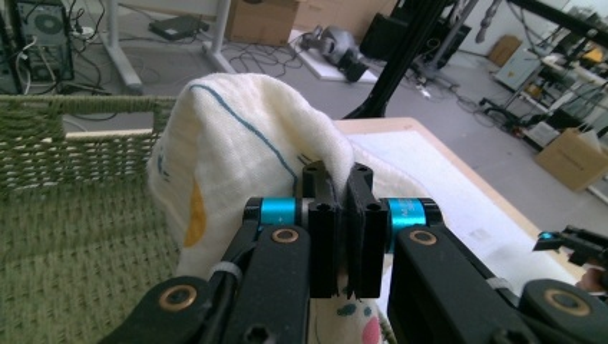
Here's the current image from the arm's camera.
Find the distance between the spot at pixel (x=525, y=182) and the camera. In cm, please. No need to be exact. 238 centimeters.
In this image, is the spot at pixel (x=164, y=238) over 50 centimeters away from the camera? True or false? False.
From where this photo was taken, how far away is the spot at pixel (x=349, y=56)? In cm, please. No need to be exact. 258 centimeters.
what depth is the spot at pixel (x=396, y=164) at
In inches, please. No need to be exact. 25 inches.
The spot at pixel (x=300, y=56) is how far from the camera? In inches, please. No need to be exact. 101 inches.
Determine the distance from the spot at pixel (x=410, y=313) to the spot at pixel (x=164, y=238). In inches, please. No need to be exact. 13 inches.
